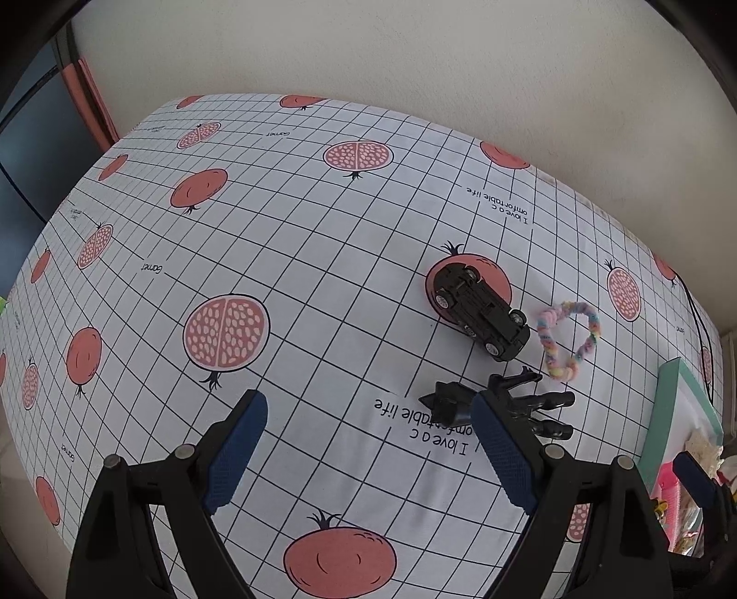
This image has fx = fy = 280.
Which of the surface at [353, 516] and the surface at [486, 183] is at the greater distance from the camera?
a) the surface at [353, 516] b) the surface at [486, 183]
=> b) the surface at [486, 183]
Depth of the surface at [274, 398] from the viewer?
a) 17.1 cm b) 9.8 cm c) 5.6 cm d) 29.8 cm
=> a) 17.1 cm
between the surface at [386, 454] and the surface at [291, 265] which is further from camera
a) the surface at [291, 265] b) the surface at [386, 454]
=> a) the surface at [291, 265]
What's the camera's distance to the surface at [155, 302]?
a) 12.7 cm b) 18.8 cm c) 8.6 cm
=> b) 18.8 cm
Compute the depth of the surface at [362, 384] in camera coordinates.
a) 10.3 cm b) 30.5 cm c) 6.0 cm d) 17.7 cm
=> d) 17.7 cm
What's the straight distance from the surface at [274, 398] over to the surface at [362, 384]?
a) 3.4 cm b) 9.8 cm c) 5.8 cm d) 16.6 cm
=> c) 5.8 cm
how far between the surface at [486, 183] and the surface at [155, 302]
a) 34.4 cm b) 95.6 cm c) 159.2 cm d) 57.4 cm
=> a) 34.4 cm
